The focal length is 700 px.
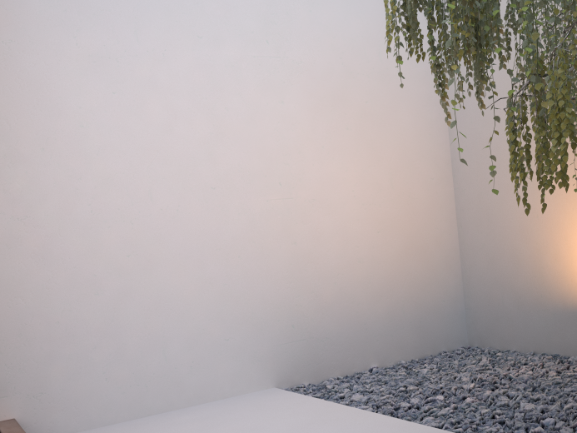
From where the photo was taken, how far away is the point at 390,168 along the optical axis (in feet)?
15.6

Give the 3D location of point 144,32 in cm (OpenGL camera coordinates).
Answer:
(-77, 101, -420)

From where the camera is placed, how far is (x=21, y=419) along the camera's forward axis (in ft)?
12.4

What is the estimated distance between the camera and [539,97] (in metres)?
2.36

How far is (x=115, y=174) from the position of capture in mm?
4071

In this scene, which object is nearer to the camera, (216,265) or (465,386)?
(465,386)

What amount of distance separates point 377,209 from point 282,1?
4.75 feet

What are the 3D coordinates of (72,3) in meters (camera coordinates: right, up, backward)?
(-1.10, 1.10, -4.07)

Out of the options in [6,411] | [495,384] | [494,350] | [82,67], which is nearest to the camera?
[495,384]

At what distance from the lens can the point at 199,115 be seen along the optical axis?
428cm

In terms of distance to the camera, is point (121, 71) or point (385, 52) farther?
point (385, 52)

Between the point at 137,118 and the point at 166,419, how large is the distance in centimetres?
162

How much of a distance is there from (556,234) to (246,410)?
2034 millimetres

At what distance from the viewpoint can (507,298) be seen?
448cm

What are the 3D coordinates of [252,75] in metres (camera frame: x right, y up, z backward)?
(-0.21, 0.85, -4.43)

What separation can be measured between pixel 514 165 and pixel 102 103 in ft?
8.17

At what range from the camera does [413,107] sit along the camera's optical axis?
192 inches

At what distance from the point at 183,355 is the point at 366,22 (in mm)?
2423

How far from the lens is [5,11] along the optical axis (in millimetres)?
3943

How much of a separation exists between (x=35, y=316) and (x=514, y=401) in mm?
2397

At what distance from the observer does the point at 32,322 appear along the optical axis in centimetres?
386

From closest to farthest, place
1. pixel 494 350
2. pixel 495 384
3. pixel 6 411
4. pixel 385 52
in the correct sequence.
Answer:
1. pixel 495 384
2. pixel 6 411
3. pixel 494 350
4. pixel 385 52
